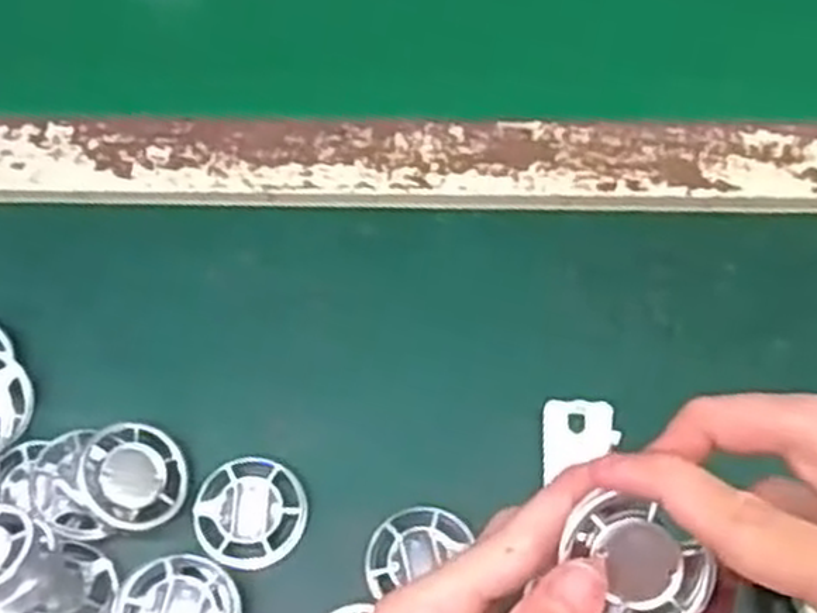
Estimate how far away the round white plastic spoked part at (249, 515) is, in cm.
38.0
